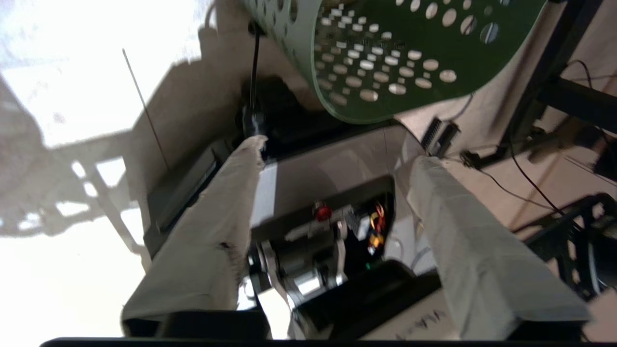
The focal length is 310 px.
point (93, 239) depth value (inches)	23
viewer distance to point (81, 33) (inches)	17
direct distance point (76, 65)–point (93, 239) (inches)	12
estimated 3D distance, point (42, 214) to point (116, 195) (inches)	4
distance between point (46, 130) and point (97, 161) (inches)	3
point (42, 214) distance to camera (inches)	20
